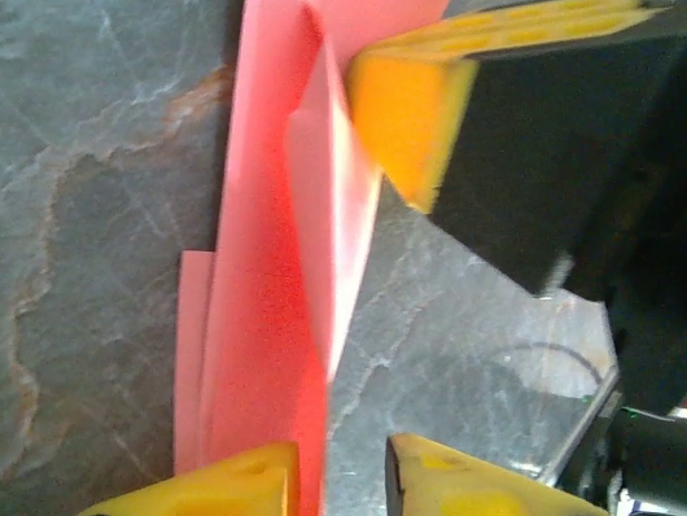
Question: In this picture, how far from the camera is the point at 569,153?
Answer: Roughly 9.8 cm from the viewpoint.

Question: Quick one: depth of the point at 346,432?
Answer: About 13.4 cm.

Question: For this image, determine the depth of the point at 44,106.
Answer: Roughly 7.6 cm.

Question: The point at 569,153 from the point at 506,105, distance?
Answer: Somewhere around 1.5 cm.

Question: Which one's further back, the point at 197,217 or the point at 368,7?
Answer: It's the point at 368,7.

